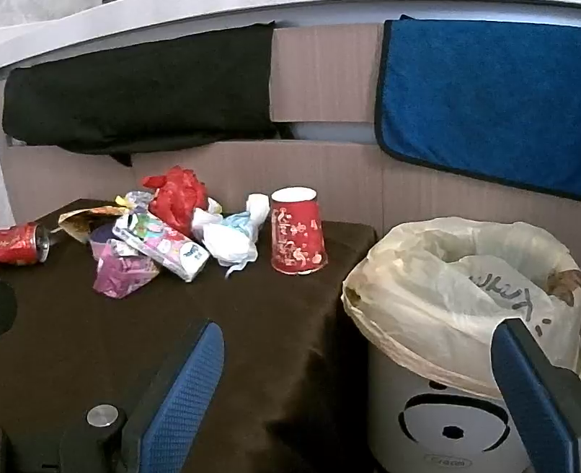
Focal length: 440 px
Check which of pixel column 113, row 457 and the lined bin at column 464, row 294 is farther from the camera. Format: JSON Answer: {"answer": "lined bin at column 464, row 294"}
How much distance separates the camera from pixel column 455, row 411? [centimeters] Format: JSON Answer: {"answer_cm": 38.1}
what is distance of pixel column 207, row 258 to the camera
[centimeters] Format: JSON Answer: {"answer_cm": 54.2}
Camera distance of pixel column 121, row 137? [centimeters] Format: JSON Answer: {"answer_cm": 69.7}
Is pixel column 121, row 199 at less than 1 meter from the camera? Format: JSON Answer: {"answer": true}
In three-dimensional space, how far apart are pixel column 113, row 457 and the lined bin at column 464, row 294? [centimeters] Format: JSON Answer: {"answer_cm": 33.8}
